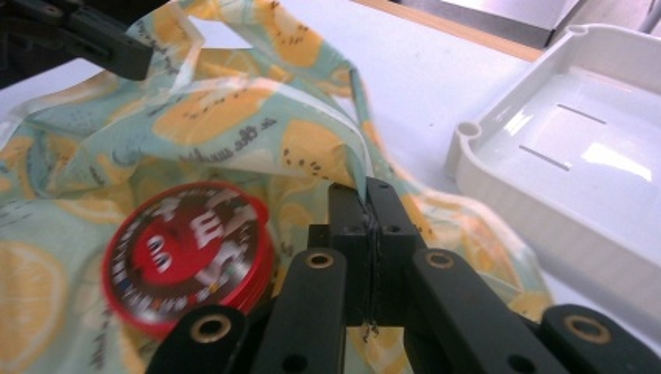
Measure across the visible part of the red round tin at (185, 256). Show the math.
Real size ≈ 6.2 cm
Edge pixels: (102, 284), (267, 230)
Apparent size = sqrt((267 - 102)^2 + (284 - 230)^2) = 174 px
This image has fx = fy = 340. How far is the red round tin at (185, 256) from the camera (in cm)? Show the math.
Depth = focal length * real size / apparent size = 340 * 6.2 / 174 = 12.1 cm
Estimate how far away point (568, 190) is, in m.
0.22
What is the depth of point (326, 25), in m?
0.38
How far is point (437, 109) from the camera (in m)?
0.28
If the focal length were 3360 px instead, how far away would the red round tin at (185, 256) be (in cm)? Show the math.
Depth = focal length * real size / apparent size = 3360 * 6.2 / 174 = 119.7 cm
